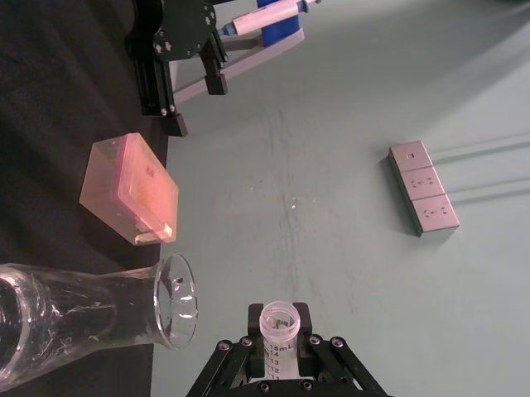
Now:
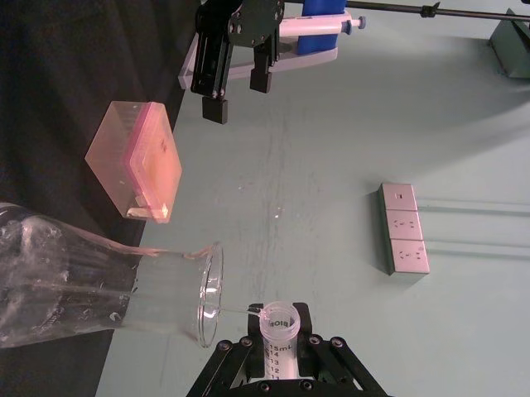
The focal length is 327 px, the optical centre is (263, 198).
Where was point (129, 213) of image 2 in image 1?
[137, 241]
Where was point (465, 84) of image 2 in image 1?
[456, 22]
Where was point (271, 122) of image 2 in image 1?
[267, 117]
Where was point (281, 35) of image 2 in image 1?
[241, 33]
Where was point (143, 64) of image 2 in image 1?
[117, 100]
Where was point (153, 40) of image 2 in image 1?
[122, 75]
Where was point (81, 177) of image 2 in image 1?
[80, 219]
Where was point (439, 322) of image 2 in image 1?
[482, 272]
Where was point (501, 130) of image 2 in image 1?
[505, 58]
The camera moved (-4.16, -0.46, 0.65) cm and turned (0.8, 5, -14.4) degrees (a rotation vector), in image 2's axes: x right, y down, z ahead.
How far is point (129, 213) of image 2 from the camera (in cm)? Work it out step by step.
Match in image 1: (137, 241)
Lens distortion: small
With the camera's turn undone = (137, 241) rotated by (-0.8, -5, 14.4) degrees = (95, 210)
Disparity in x = 95 - 129 = -34 px
Pixels from centre = 95 - 263 = -168 px
Depth = (focal length * move right - pixels from centre * move ahead) / disparity = (327 * (-4.16) - (-168) * 0.65) / (-34) = (-1360.32 - (-109.2)) / (-34) = -1251.12 / (-34) = 36.8 cm
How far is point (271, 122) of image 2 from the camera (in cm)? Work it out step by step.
Match in image 1: (267, 117)
Lens distortion: small
With the camera's turn undone = (267, 117) rotated by (-0.8, -5, 14.4) degrees = (258, 122)
Disparity in x = 258 - 271 = -13 px
Pixels from centre = 258 - 263 = -5 px
Depth = (focal length * move right - pixels from centre * move ahead) / disparity = (327 * (-4.16) - (-5) * 0.65) / (-13) = (-1360.32 - (-3.25)) / (-13) = -1357.07 / (-13) = 104.4 cm
